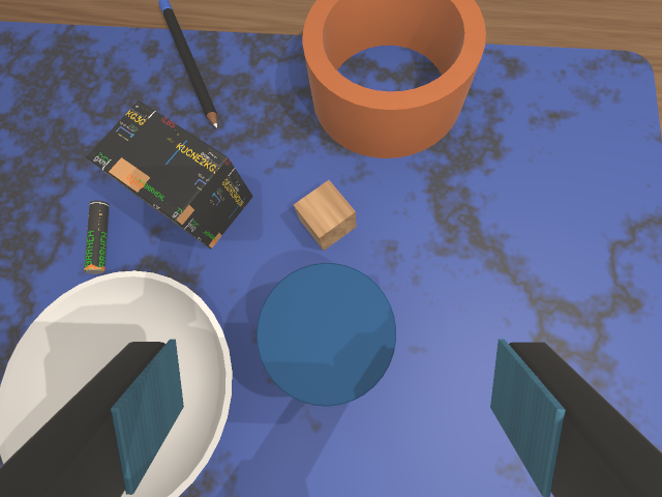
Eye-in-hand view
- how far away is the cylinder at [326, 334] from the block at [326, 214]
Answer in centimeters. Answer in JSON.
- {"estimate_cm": 8}
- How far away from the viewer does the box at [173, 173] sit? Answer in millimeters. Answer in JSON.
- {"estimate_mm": 193}
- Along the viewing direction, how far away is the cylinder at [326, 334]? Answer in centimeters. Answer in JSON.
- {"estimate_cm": 15}
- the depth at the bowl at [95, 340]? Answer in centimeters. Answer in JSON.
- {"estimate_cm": 21}
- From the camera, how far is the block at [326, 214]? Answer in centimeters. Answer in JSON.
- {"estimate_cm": 21}
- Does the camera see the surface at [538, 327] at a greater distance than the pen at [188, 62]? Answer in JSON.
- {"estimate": false}
